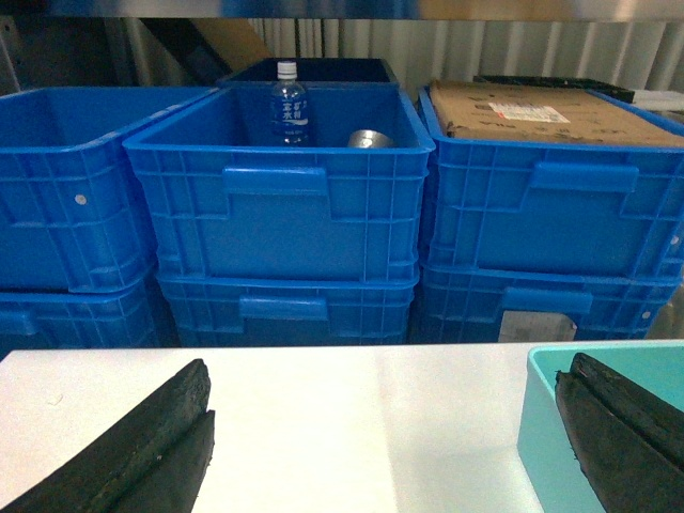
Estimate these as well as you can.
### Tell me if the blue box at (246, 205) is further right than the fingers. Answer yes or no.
no

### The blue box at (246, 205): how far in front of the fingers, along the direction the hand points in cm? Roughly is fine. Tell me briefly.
35 cm.

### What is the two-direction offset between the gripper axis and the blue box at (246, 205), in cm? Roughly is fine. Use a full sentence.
Move the gripper 12 cm to the left and 11 cm down.

